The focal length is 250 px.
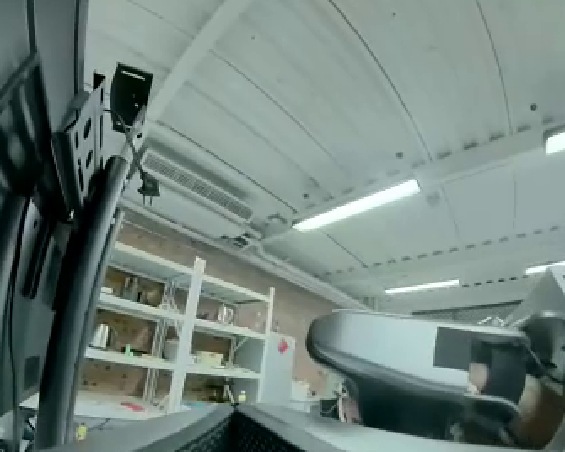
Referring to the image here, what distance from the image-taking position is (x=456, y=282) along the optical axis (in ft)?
13.231

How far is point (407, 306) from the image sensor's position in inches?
234.44

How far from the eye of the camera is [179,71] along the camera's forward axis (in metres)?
1.503

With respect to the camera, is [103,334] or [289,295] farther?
[289,295]

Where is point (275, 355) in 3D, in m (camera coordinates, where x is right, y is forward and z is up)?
(-0.041, 2.754, -1.494)

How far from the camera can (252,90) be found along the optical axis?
185.6cm

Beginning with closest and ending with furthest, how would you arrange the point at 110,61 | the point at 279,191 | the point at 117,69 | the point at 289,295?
the point at 117,69 < the point at 110,61 < the point at 279,191 < the point at 289,295

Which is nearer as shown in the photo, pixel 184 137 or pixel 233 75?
pixel 233 75

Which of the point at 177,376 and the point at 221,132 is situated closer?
the point at 177,376

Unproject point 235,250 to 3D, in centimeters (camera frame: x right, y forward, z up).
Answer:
(-62.7, 340.5, -31.8)

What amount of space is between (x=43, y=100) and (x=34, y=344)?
411 mm

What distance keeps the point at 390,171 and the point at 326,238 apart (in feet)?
5.091

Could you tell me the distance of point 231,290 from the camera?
8.403 ft

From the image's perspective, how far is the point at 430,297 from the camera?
5597 mm

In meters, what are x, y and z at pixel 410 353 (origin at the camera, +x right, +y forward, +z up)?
(0.057, 0.099, -0.052)

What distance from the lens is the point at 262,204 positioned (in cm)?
312.2

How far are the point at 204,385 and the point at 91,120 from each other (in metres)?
3.028

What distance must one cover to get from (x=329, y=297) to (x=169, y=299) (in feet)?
11.285

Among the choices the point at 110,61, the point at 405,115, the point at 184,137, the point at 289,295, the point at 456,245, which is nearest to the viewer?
the point at 110,61

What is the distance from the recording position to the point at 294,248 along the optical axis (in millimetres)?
4190

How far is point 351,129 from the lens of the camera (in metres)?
2.128

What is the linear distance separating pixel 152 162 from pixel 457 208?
10.708 feet

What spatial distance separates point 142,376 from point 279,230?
7.859 ft
